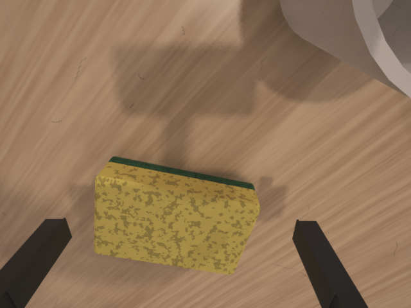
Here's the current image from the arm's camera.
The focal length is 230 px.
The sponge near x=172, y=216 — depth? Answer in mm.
135

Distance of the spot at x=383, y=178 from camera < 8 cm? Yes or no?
no

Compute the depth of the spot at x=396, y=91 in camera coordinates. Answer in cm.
12.7

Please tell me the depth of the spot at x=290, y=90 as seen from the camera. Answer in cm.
12.8

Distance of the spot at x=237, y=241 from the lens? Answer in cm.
14.4

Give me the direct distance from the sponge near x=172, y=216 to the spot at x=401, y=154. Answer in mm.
146

